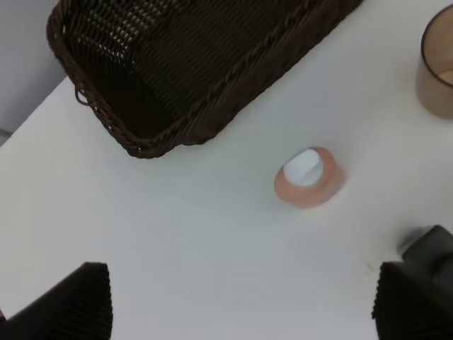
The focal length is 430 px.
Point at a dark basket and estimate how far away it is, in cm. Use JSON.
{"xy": [163, 142], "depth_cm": 36.6}
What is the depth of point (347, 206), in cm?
40.2
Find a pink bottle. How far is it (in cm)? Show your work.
Position in the image: (309, 178)
Edges: (281, 198), (336, 162)
Size in the image = √((336 - 281)² + (198 - 162)²) = 66 px
Physical size ≈ 5.2 cm
Distance = focal length × physical size / size in the image = 430 × 5.2 / 66 = 33.9 cm
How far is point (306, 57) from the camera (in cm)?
44.6
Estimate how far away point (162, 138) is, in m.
0.37
